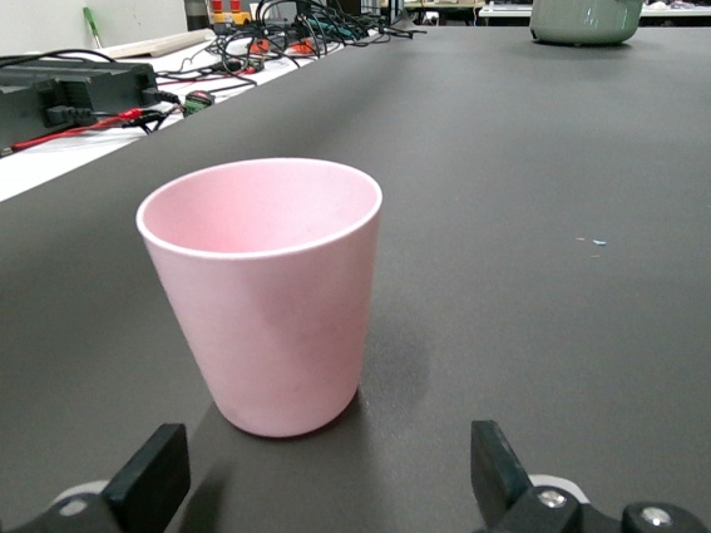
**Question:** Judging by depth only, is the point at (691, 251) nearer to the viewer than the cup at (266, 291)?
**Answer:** Nope

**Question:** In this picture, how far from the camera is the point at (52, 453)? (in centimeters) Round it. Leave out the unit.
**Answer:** 17

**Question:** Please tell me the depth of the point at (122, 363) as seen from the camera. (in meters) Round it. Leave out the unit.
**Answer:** 0.21

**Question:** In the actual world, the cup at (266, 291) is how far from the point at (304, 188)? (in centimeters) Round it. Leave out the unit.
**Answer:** 7

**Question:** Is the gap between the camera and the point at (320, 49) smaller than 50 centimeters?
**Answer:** Nope

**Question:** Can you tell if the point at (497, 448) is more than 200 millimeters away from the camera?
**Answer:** Nope

